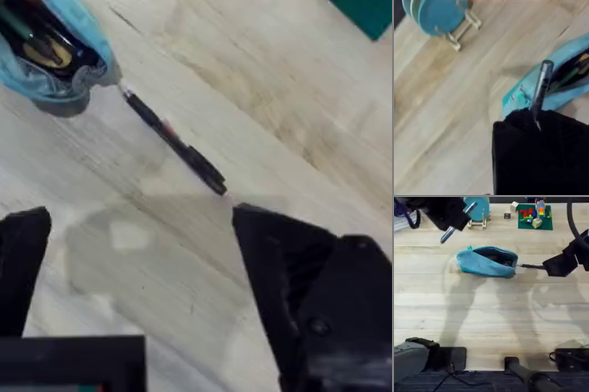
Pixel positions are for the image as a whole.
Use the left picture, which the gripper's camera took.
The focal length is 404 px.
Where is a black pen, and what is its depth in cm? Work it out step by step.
Position in the image: (172, 143)
Edge pixels: (120, 85), (226, 191)
Span in the image = sqrt((226 - 120)^2 + (191 - 85)^2) = 150 px
Real span ≈ 14.1 cm
Distance from the camera = focal length * real span / span in the image = 404 * 14.1 / 150 = 38.0 cm
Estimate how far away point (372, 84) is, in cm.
39.4
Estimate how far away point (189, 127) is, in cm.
38.7
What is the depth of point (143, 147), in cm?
38.5
